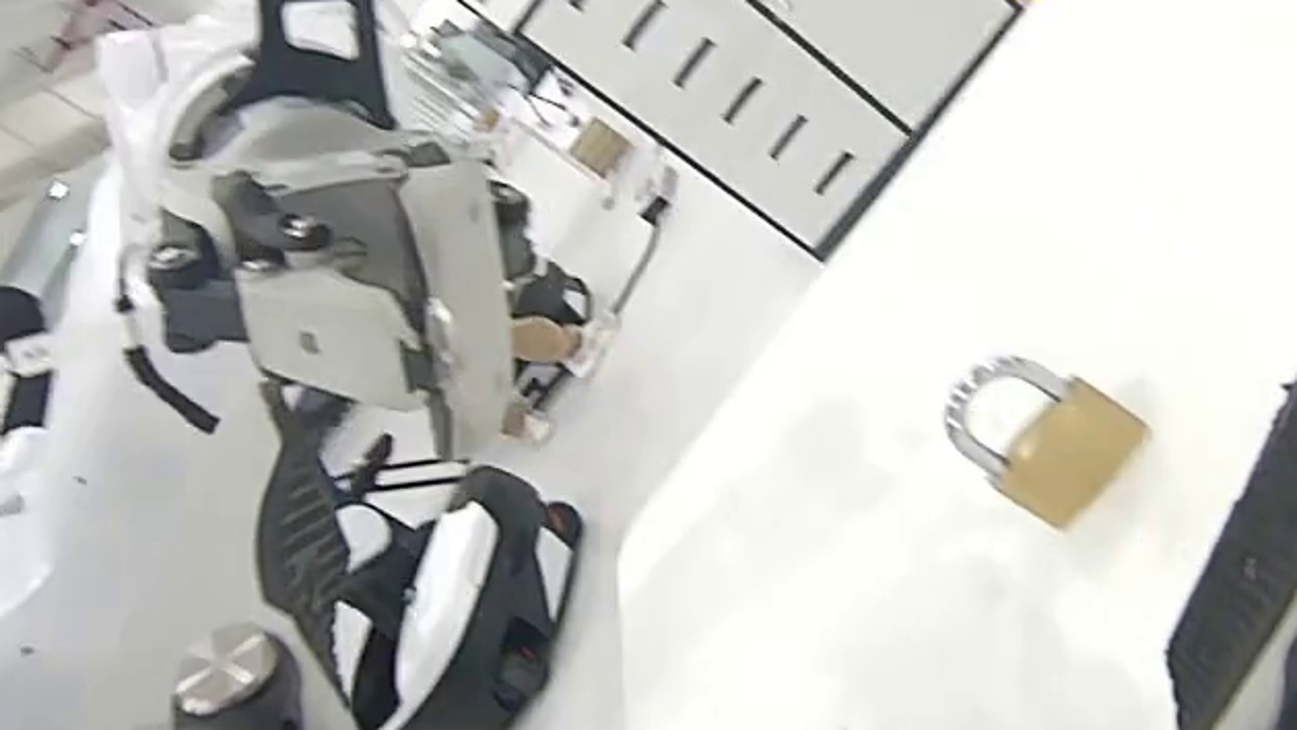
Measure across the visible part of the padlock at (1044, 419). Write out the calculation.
Actual size ~ 4.2 cm
Edges: (994, 485), (1075, 380)
Apparent size = sqrt((1075 - 994)**2 + (485 - 380)**2) = 133 px
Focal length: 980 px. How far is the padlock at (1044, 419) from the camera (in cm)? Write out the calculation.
Distance from the camera = focal length * actual size / apparent size = 980 * 4.2 / 133 = 30.9 cm
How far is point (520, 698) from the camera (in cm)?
237.4
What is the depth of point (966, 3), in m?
2.234
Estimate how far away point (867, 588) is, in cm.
39.8
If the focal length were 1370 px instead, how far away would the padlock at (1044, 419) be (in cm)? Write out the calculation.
Distance from the camera = focal length * actual size / apparent size = 1370 * 4.2 / 133 = 43.3 cm
